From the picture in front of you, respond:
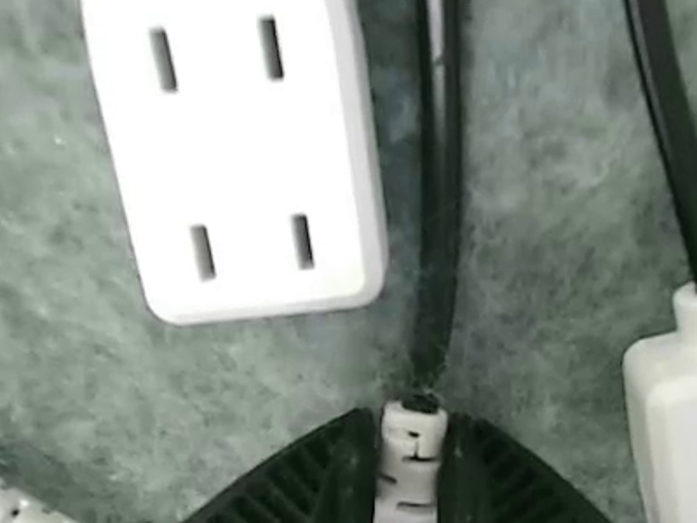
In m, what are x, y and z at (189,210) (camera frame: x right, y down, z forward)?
(-0.020, -0.006, 0.103)

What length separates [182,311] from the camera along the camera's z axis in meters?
0.107

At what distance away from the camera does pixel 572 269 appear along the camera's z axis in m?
0.116

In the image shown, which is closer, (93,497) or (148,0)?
(148,0)

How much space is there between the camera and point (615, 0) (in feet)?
0.343

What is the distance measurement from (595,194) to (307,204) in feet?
0.139

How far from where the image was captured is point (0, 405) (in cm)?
13.5

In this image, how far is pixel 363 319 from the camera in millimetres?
124

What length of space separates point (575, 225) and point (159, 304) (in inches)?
2.34

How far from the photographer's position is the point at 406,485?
11.6 centimetres

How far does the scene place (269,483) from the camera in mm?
106

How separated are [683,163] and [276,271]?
0.186 feet

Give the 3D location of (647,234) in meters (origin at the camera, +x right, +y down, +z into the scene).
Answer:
(0.044, -0.004, 0.113)

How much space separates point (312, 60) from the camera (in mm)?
95

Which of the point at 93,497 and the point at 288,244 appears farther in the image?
the point at 93,497

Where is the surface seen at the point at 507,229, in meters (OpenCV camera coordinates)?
(0.023, -0.005, 0.115)

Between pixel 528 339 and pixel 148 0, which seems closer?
pixel 148 0

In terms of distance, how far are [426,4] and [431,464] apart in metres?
0.065

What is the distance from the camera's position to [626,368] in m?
0.116

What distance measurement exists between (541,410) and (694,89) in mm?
53
